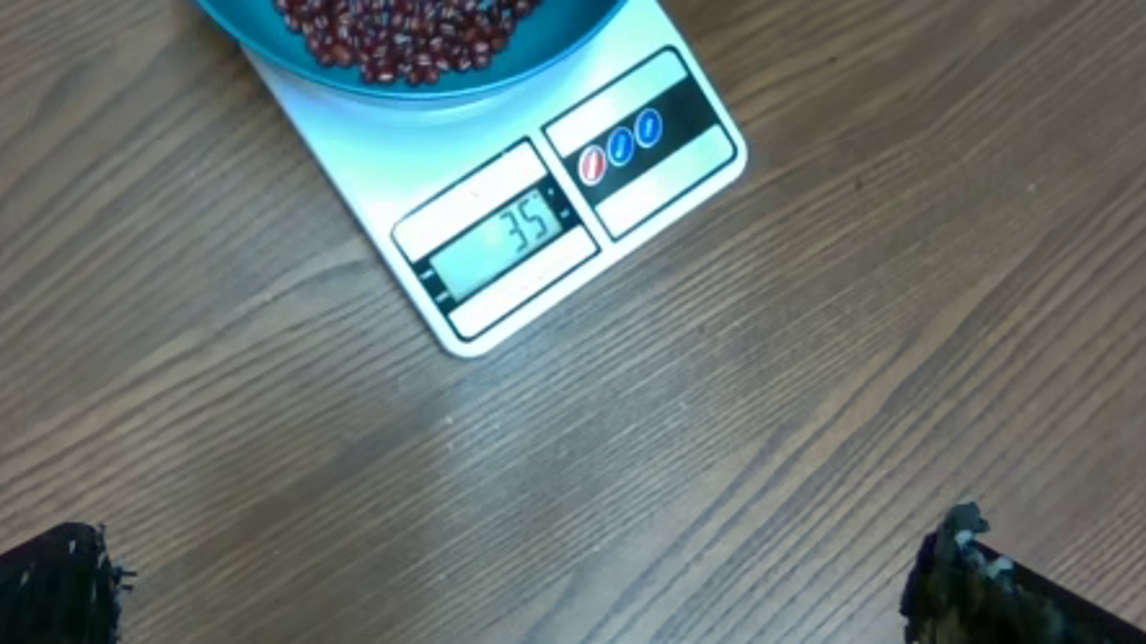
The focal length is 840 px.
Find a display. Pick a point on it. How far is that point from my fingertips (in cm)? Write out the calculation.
Where the fingertips would meet: pixel (517, 573), depth ~ 9.5 cm
Display: pixel (513, 234), depth ~ 33.4 cm
Forward = object depth - fingertip depth = 33.4 - 9.5 = 23.9 cm
Right of the fingertips ~ -0.4 cm
Down from the fingertips ~ -5.0 cm
Total distance = sqrt(forward**2 + right**2 + down**2) = sqrt(23.9**2 + (-0.4)**2 + (-5.0)**2) = 24.4 cm
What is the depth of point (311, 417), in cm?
33.4
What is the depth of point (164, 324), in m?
0.33
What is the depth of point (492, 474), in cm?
34.0
